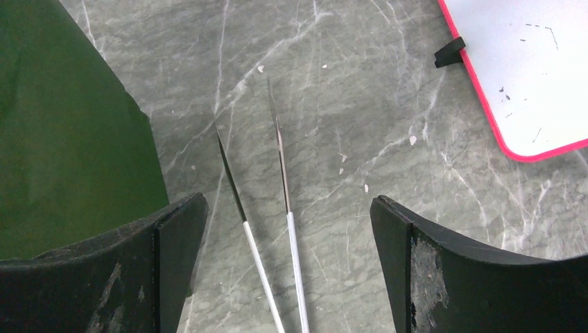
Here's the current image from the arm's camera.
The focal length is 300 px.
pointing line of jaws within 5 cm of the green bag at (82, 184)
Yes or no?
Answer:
no
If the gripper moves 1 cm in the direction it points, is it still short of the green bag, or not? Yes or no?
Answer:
yes
